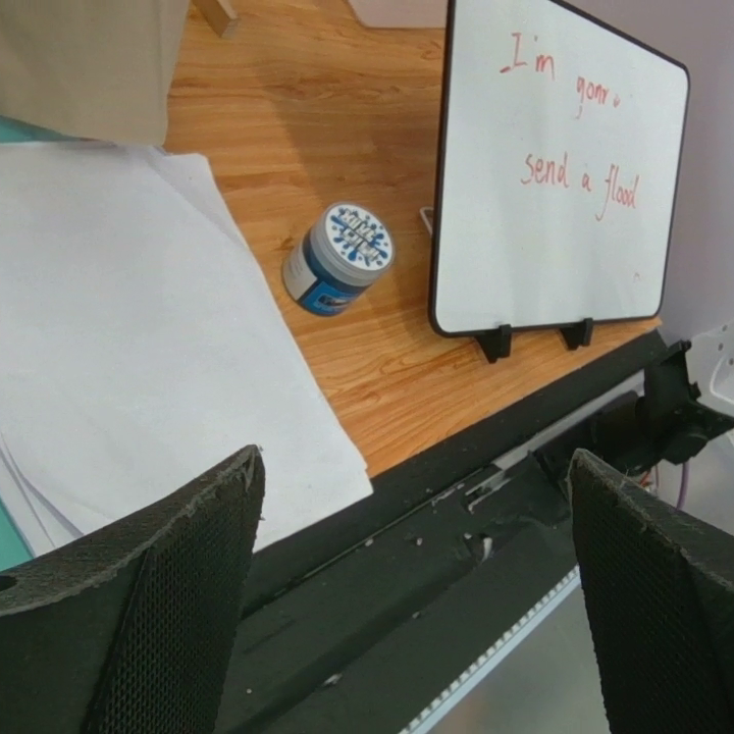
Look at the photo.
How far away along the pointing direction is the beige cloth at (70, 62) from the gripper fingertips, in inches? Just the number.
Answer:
13.4
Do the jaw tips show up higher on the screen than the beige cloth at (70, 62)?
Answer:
no
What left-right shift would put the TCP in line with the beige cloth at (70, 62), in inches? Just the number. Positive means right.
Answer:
-8.9
